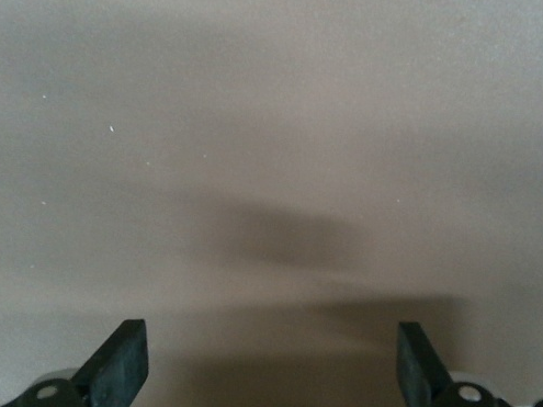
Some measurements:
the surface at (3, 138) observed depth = 222 mm
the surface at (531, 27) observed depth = 176 mm
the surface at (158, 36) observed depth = 196 mm
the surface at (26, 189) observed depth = 231 mm
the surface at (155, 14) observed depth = 192 mm
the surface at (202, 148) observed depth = 213 mm
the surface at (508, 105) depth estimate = 189 mm
